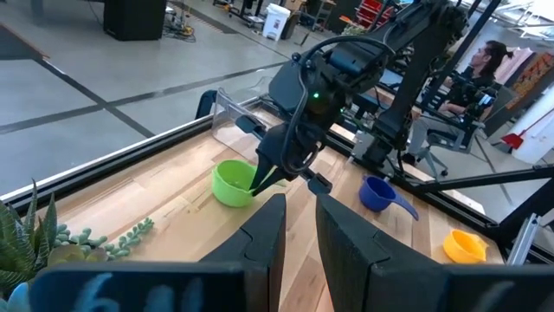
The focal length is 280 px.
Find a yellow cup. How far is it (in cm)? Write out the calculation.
Position in the image: (464, 246)
Opposite edges: (443, 246), (487, 246)
Size in the image = 487 - 443 = 44 px
Physical size ~ 9.3 cm
Distance from the camera = focal length * physical size / size in the image = 280 * 9.3 / 44 = 59.2 cm
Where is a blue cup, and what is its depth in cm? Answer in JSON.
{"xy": [377, 193], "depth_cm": 63.6}
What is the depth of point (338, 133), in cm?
85.9
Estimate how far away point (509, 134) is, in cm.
442.3
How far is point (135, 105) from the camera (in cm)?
217.8
